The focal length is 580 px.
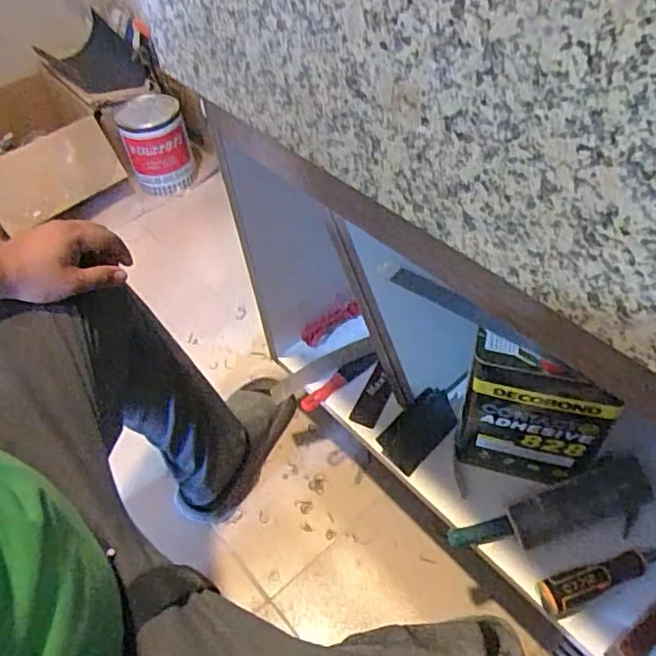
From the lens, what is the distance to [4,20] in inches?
59.76

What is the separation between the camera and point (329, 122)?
42.0 cm

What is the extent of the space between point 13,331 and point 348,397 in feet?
1.60

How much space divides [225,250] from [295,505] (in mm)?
824

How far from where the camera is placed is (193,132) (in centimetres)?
169.4

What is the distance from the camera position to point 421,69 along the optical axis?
322 millimetres

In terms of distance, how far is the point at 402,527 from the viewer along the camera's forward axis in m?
0.92

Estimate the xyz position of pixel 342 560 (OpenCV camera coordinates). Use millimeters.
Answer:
(23, 363, 910)

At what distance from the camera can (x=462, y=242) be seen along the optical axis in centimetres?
38.0

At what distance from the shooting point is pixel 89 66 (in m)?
1.71

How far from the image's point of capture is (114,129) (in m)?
1.48

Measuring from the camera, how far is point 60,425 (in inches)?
20.75

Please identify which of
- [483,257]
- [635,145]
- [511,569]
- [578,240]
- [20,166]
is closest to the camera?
[635,145]

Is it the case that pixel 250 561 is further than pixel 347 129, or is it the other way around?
pixel 250 561

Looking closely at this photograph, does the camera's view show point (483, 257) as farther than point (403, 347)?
No

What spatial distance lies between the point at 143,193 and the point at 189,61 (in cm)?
110.6

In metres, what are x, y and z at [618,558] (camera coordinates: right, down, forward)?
(0.355, 0.282, 0.711)

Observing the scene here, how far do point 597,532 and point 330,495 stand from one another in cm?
41.7

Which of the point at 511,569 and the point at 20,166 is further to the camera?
the point at 20,166

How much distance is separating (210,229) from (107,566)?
1255mm

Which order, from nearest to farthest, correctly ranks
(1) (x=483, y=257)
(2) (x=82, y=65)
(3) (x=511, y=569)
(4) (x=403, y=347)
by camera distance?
(1) (x=483, y=257) → (3) (x=511, y=569) → (4) (x=403, y=347) → (2) (x=82, y=65)

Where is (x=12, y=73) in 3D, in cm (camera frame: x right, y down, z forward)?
(-86.2, -69.4, 158.6)
